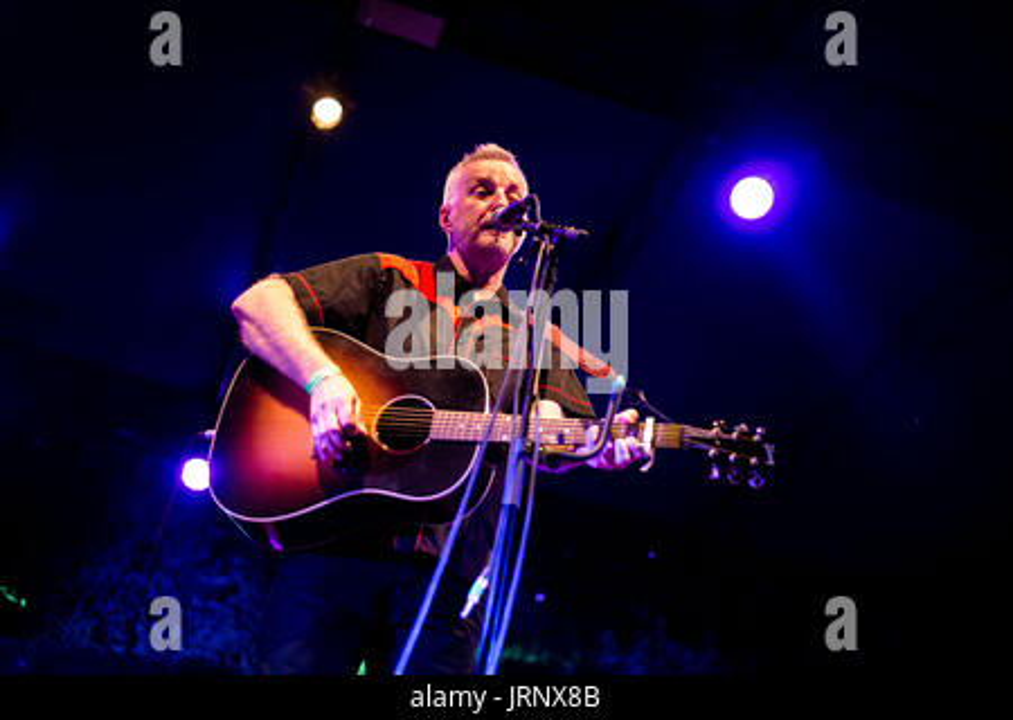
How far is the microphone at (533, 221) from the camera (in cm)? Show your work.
Edge pixels: (490, 216), (589, 233)
Real span parallel to the image plane ≈ 28.5 cm
Span in the image = √((589 - 490)² + (233 - 216)²) = 100 px
Focal length ≈ 800 px
Distance from the camera = focal length · real span / span in the image = 800 · 28.5 / 100 = 228.0 cm
